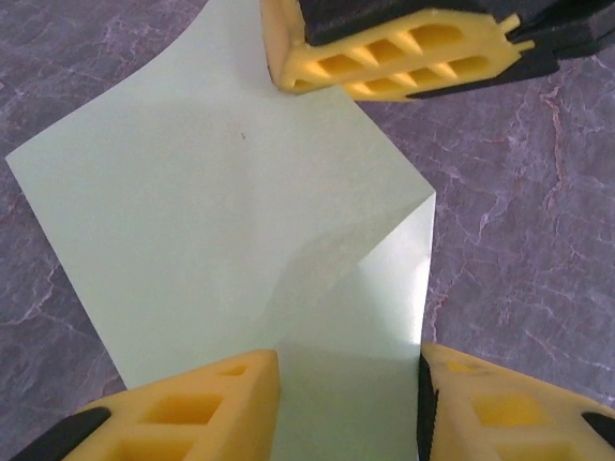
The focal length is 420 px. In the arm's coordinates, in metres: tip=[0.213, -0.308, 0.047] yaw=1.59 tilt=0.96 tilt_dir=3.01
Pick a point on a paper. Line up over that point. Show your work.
Paper: pixel (226, 190)
Going straight down, the gripper lands at: (341, 369)
Error right in the image ≈ -0.032 m
Error up in the image ≈ 0.052 m
Image right, in the arm's axes = (cos(yaw), sin(yaw)) = (cos(1.59), sin(1.59)) = (-0.019, 1.000)
Image up, in the arm's axes = (-sin(yaw), cos(yaw)) = (-1.000, -0.019)
Move = error right * image right + error up * image up = -0.032 * (-0.019, 1.000) + 0.052 * (-1.000, -0.019) = (-0.051, -0.033) m
Target = tip + move = (0.213, -0.308) + (-0.051, -0.033) = (0.162, -0.341) m
Distance to move = sqrt((-0.051)^2 + (-0.033)^2) = 0.061 m
Already lined up (within 0.02 m)? 0.061 >= 0.02, so no
